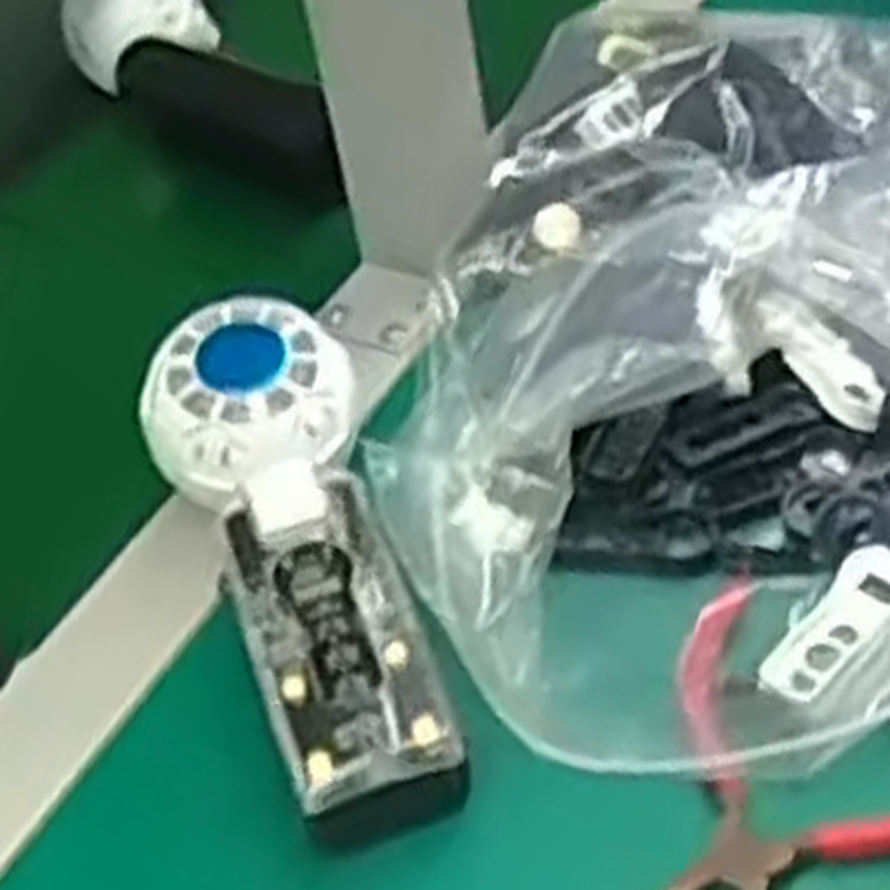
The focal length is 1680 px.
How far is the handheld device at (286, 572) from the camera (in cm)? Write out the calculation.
Edge pixels: (213, 300), (391, 834)
Actual size ~ 15.8 cm
Size in pixels = sqrt((391 - 213)**2 + (834 - 300)**2) = 563 px
Depth = focal length * actual size / size in pixels = 1680 * 15.8 / 563 = 47.1 cm
